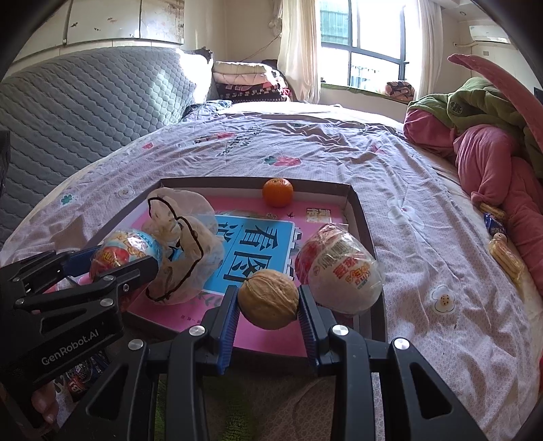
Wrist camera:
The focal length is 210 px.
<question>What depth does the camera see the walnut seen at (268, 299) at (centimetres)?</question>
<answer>about 10.1 centimetres</answer>
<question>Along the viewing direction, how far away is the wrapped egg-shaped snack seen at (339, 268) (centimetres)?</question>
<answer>about 12.3 centimetres</answer>
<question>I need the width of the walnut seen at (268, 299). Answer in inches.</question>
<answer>about 1.3 inches</answer>
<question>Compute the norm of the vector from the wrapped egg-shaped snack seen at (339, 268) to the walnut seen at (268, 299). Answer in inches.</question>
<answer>about 2.0 inches</answer>
